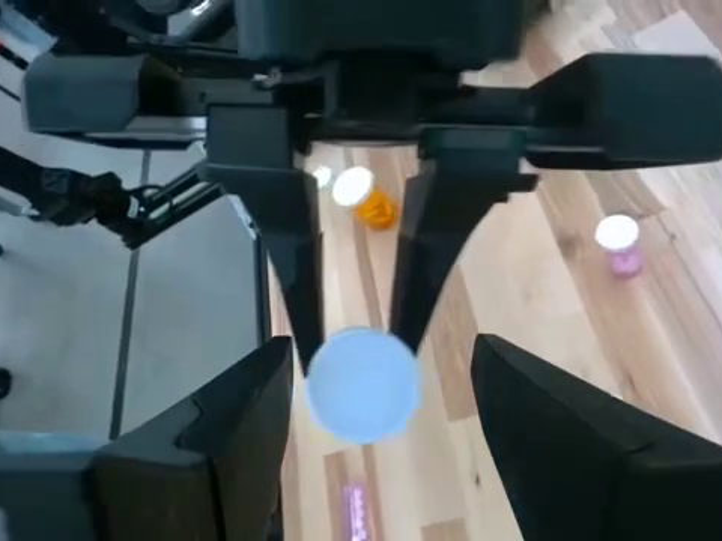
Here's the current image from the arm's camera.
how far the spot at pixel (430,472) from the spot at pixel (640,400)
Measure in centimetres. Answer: 17.0cm.
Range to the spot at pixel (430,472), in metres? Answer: 0.411m.
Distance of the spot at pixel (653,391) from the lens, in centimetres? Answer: 35.3cm.
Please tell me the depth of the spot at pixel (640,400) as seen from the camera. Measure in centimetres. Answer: 35.5cm.
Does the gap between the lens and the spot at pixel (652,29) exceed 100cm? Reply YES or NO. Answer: NO.
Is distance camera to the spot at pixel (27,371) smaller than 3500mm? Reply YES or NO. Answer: YES.
